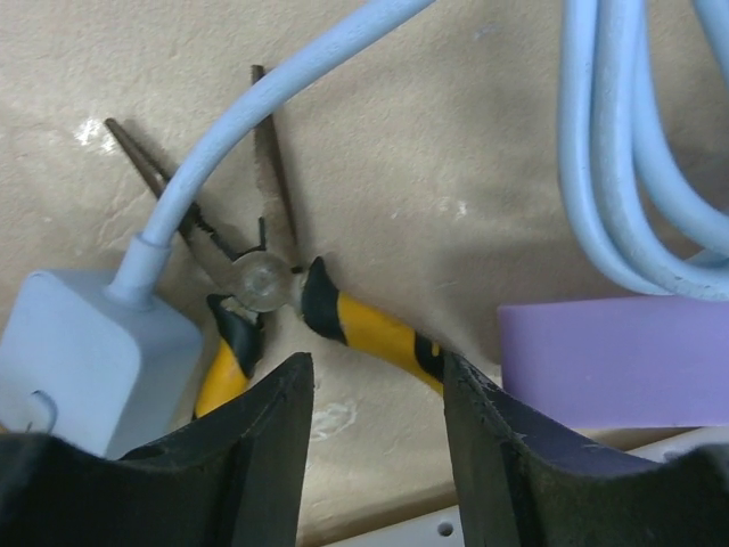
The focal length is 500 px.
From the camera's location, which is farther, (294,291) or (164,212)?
(294,291)

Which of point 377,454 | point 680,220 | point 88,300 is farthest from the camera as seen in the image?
point 377,454

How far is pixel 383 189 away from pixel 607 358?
0.079 m

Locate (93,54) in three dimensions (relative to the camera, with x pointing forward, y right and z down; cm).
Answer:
(13.8, -7.4, -6.0)

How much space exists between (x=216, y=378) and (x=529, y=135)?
122mm

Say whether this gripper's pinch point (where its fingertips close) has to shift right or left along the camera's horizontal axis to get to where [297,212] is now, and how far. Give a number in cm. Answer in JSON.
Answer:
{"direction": "left", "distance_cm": 2.5}

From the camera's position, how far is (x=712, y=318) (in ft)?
0.355

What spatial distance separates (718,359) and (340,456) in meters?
0.122

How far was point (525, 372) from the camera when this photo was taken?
0.393ft

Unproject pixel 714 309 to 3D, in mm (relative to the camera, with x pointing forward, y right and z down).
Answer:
(108, 80, 8)

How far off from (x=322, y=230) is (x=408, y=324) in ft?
0.139

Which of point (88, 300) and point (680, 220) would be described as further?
point (88, 300)

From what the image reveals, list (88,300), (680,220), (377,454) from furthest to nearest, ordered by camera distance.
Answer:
1. (377,454)
2. (88,300)
3. (680,220)

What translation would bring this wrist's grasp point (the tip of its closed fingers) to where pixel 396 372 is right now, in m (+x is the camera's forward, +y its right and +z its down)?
(0.022, 0.007, 0.006)

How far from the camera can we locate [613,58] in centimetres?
9.1

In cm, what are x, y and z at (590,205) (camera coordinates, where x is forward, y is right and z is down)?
(10.1, 4.7, -1.4)

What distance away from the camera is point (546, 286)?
16.5 centimetres

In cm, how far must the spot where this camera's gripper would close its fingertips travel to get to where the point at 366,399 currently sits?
2.9

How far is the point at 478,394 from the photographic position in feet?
0.337

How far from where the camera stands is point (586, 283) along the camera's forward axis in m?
0.166

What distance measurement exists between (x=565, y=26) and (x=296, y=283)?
100mm

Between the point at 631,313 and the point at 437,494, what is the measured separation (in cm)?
10.9

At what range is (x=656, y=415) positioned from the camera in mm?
110

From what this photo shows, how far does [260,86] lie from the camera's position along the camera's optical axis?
11.7 centimetres

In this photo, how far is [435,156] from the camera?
15.2 centimetres

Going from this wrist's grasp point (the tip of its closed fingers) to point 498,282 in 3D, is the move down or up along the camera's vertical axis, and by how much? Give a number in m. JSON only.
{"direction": "up", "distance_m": 0.025}

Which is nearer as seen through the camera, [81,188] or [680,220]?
[680,220]
